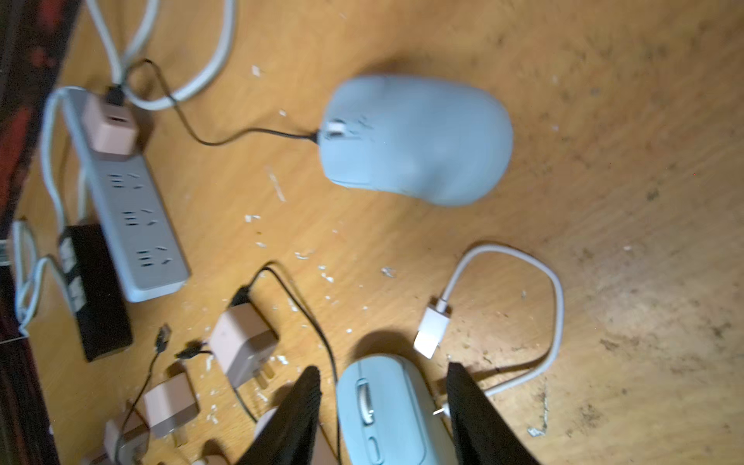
- For the fingertips, which is closer: the short white lead at (561, 310) or the bare USB plug at (431, 330)?
- The nearer one: the bare USB plug.
- Which way must you shift to be aligned with the wireless mouse at (414, 138): left or right?
- Looks like right.
- How far should the end effector advance along its axis to be level with the wireless mouse at (414, 138)?
- Still 6.3 centimeters.
